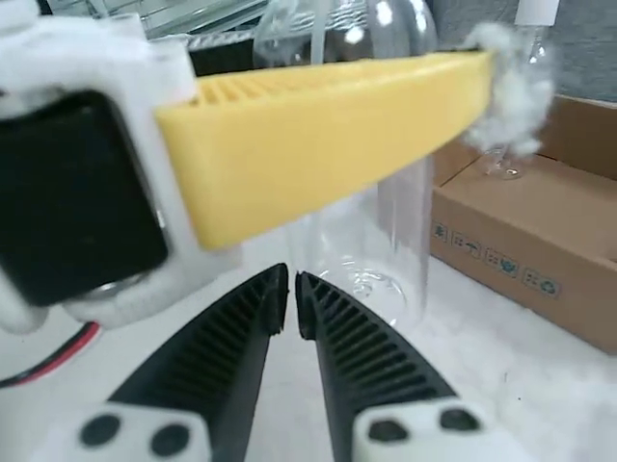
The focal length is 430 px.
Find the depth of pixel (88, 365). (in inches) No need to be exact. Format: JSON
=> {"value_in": 10}
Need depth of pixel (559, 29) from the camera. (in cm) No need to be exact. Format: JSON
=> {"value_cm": 39}
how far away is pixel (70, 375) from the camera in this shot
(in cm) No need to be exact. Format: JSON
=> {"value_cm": 25}
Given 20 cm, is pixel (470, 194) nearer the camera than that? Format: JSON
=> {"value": false}
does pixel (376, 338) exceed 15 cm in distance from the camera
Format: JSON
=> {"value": false}
